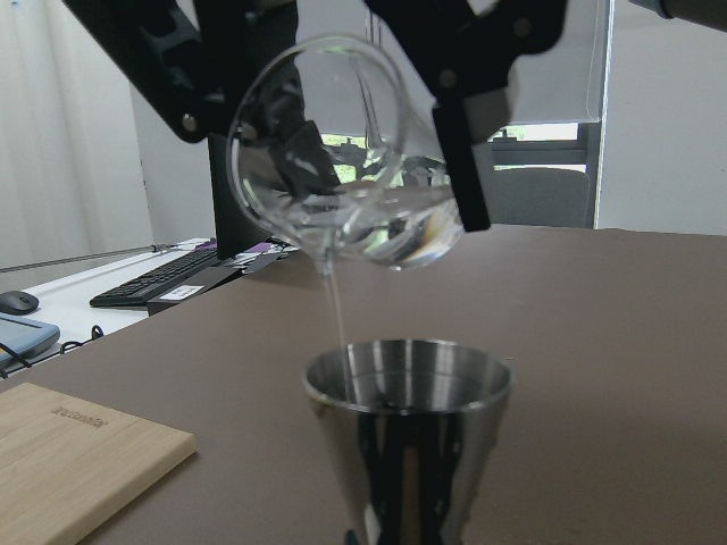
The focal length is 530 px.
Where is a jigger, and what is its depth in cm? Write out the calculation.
Location: (415, 470)
Edges: (327, 442), (494, 442)
Apparent span = 494 - 327 = 167 px
Physical span ≈ 3.5 cm
Depth = focal length · physical span / apparent span = 530 · 3.5 / 167 = 11.1 cm
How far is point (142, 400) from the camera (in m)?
0.542
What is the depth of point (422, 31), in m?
0.143
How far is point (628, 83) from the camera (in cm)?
216.4
